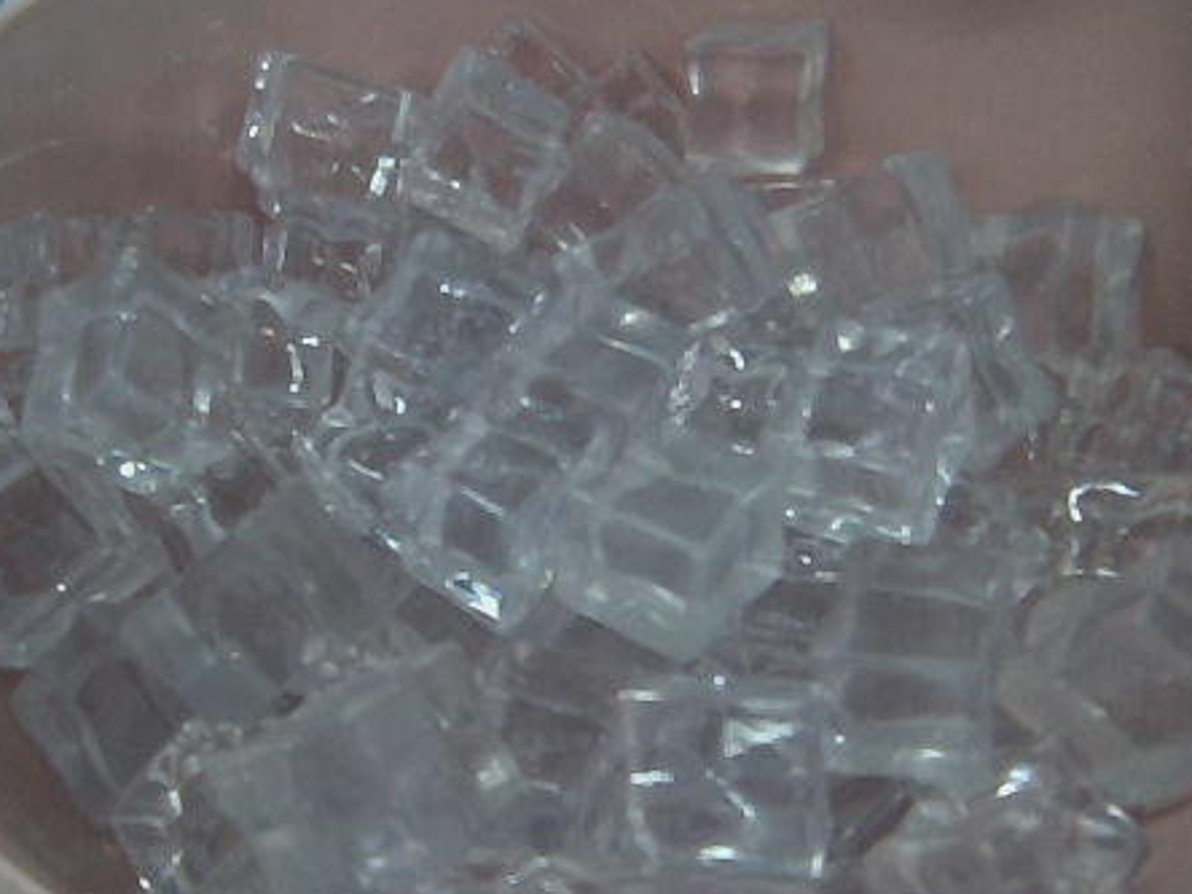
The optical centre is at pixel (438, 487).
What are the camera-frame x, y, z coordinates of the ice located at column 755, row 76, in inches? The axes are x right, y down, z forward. (2.2, -2.9, 8.8)
